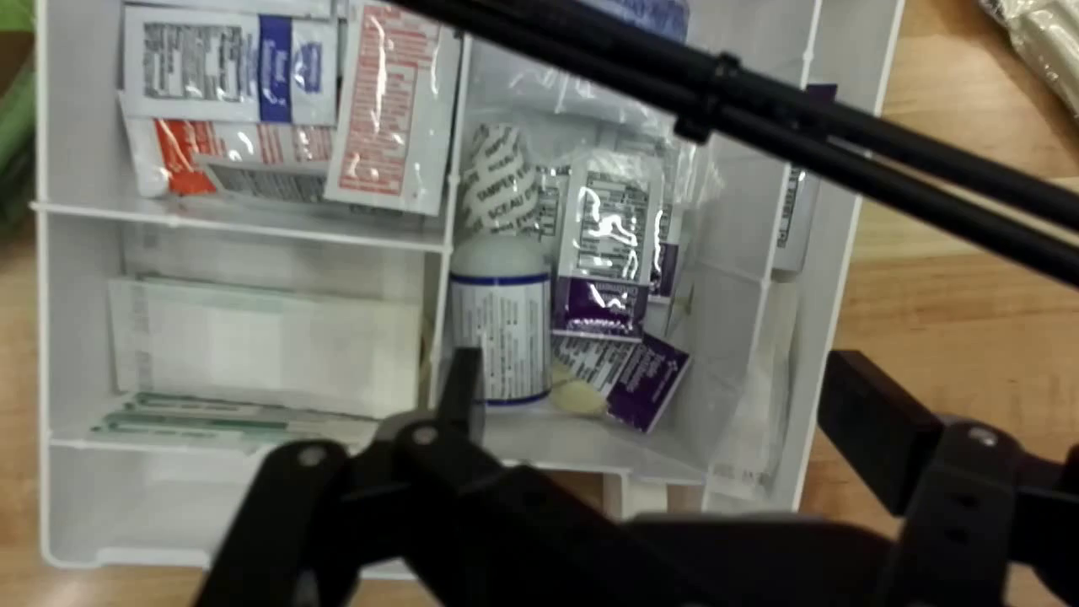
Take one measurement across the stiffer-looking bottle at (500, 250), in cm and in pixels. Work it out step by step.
Actual span ≈ 9.3 cm
Edge pixels: (498, 406), (502, 124)
Span in pixels = √((502 - 498)² + (406 - 124)²) = 282 px
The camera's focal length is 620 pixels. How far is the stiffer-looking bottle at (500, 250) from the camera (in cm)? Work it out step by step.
Depth = focal length × actual span / span in pixels = 620 × 9.3 / 282 = 20.4 cm
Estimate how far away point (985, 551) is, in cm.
8.0
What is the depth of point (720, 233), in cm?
21.5
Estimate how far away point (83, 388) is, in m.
0.197
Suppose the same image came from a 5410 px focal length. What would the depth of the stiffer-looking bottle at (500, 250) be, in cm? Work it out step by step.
Depth = focal length × actual span / span in pixels = 5410 × 9.3 / 282 = 178.4 cm
